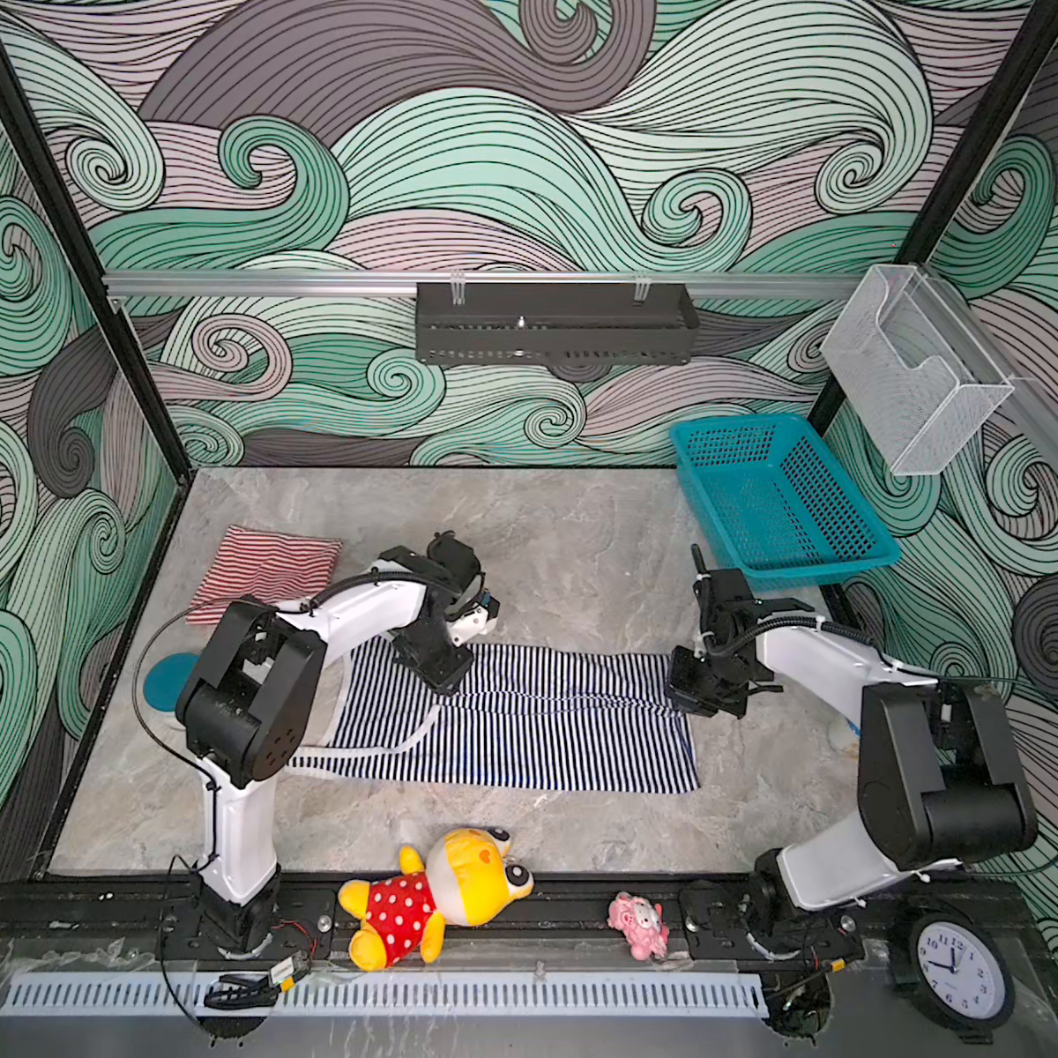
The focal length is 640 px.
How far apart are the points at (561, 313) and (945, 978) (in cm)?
93.2
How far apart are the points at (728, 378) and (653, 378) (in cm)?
13.0
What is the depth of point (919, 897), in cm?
75.5
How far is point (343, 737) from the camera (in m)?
0.899
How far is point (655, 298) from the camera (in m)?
0.961
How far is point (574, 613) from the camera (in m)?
1.033
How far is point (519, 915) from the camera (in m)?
0.731
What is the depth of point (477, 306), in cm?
97.2
